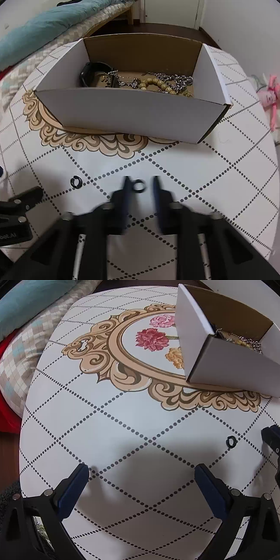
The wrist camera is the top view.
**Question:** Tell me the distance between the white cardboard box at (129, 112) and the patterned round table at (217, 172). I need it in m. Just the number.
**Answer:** 0.114

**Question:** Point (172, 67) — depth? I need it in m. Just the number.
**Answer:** 0.176

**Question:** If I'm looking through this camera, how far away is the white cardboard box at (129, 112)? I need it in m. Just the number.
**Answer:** 0.111

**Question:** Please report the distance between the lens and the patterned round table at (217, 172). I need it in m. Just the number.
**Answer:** 0.128

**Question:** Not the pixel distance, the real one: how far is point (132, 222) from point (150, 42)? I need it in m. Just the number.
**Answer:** 0.216

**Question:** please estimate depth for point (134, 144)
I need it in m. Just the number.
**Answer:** 0.144

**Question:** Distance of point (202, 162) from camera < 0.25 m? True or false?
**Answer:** True.

